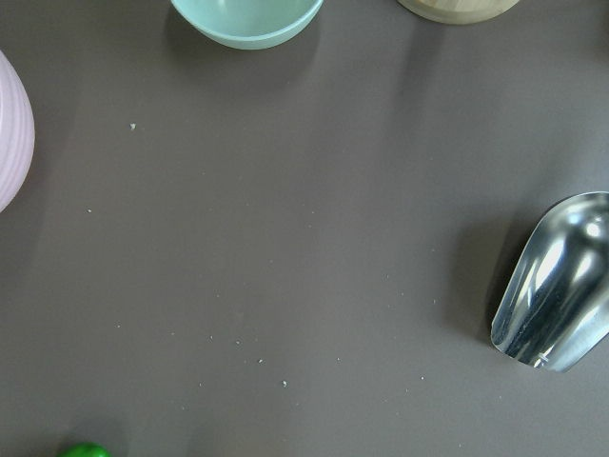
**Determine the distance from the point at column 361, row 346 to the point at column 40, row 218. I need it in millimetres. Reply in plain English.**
About 295 millimetres.

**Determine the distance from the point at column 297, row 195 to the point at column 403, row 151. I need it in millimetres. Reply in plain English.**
It comes to 98 millimetres.

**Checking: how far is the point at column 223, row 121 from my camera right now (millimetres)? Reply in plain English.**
It's about 381 millimetres away.

